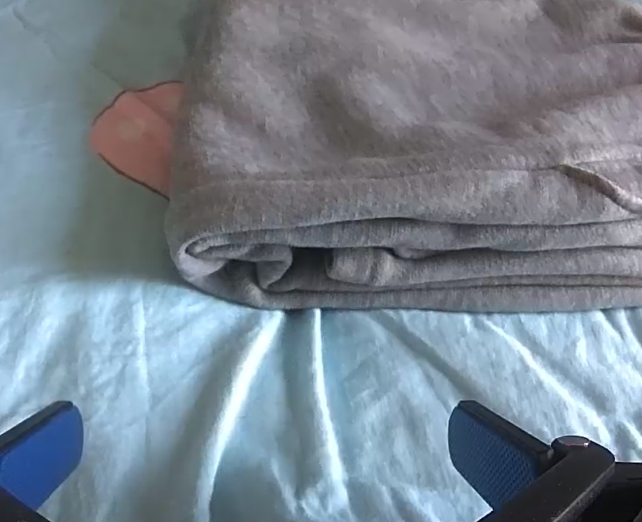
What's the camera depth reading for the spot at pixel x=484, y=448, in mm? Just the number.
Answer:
125
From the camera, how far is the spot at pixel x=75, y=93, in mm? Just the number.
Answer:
296
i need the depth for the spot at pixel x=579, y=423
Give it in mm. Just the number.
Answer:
206
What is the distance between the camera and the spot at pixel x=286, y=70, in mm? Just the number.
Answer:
256
